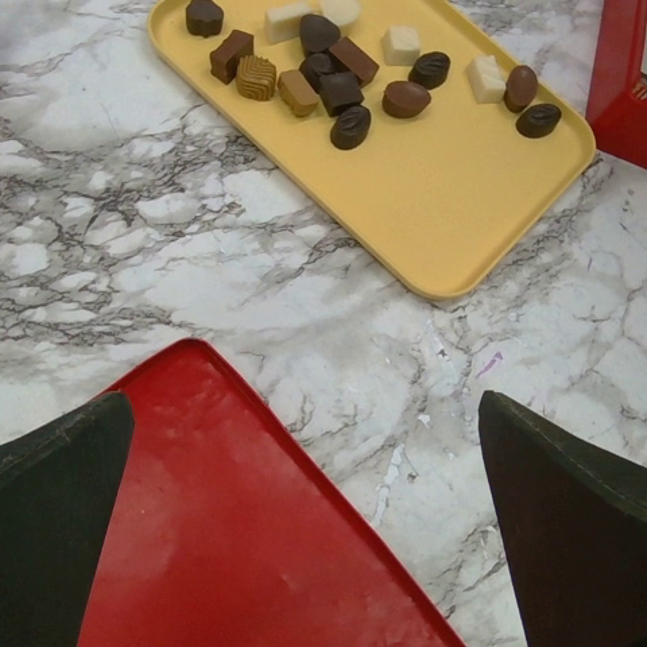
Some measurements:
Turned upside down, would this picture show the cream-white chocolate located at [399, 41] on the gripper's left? Yes
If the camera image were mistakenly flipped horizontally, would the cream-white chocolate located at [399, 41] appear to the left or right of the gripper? Left
